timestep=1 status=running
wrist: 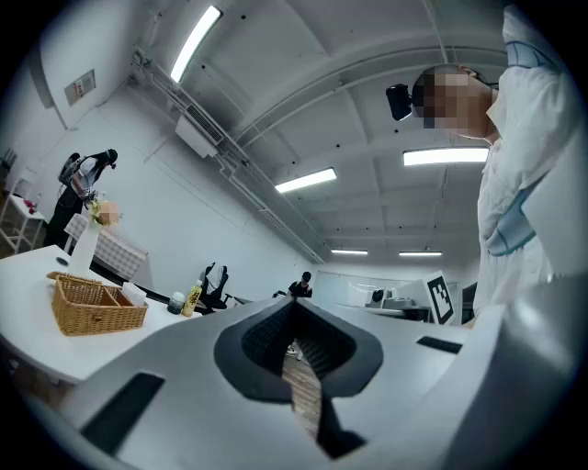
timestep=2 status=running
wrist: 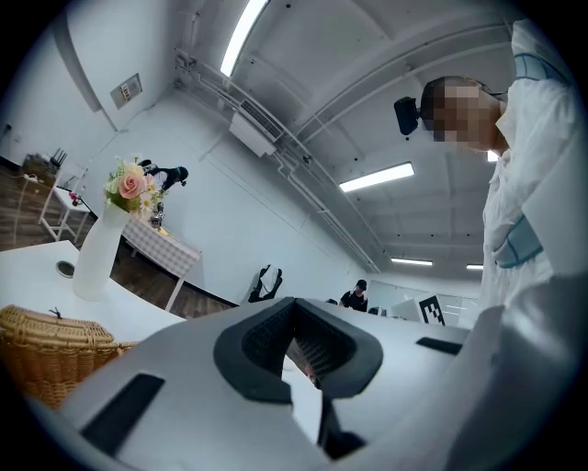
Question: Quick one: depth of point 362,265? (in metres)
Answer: Around 4.78 m.

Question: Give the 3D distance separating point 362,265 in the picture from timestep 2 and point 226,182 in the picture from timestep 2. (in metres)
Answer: Around 5.01 m.

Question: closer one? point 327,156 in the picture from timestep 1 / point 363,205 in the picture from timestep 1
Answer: Point 327,156 in the picture from timestep 1.

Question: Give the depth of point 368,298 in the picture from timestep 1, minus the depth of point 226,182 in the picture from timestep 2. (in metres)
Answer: 1.84 m.

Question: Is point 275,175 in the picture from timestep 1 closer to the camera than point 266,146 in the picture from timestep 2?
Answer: No.

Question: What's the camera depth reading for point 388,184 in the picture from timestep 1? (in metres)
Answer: Around 2.71 m.

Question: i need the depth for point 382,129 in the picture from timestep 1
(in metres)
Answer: Around 1.72 m.

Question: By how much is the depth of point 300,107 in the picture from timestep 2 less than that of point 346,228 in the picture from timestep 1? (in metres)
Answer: 2.87 m.

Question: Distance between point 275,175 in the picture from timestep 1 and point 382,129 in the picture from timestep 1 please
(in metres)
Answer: Around 2.56 m.

